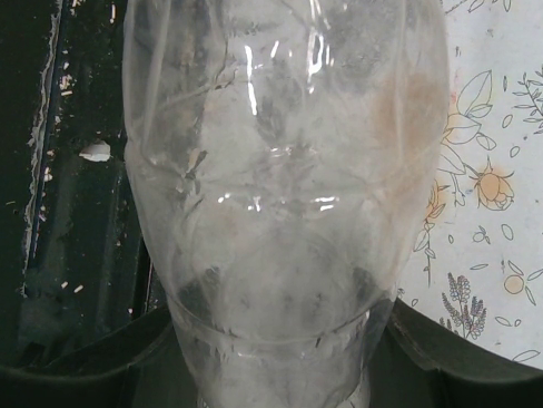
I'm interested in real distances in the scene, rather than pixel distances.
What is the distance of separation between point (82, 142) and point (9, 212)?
56 millimetres

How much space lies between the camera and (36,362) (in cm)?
23.9

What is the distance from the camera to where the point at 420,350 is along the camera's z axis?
3.13 inches

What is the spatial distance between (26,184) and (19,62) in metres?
0.07

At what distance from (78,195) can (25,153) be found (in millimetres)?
38

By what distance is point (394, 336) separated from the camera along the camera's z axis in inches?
3.45

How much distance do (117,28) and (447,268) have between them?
21.8 centimetres

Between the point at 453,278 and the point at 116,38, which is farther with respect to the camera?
the point at 116,38

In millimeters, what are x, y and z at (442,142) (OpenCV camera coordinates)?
(85, -31, 214)

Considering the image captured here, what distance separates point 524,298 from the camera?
20.3 centimetres

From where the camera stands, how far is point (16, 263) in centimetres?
24.2

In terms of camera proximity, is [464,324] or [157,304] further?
[157,304]

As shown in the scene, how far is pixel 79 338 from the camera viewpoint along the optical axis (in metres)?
0.24

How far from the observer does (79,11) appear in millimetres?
252

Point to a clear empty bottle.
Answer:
(283,174)

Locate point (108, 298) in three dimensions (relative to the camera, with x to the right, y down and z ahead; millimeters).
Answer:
(-88, 51, 238)

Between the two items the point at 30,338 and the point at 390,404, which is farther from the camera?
the point at 30,338

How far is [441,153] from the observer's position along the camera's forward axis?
8.43 inches
